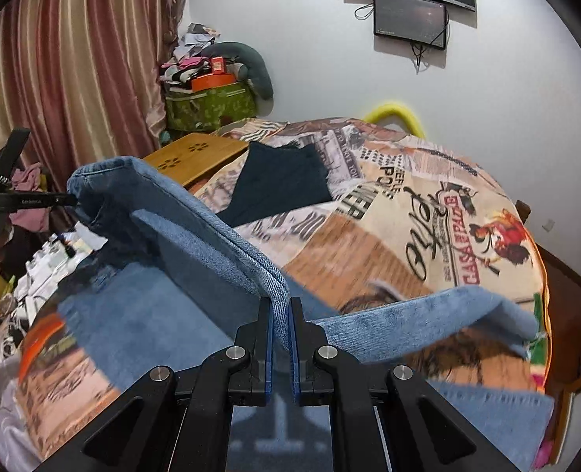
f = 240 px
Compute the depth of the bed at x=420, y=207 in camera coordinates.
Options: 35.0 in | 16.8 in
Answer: 16.8 in
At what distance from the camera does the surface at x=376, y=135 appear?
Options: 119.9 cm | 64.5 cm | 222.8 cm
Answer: 64.5 cm
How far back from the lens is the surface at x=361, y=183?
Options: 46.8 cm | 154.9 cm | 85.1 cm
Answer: 46.8 cm
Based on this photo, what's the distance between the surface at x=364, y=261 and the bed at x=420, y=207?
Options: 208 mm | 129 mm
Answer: 208 mm
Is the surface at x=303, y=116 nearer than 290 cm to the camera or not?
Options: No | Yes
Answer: Yes
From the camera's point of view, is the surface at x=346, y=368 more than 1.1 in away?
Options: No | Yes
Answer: Yes
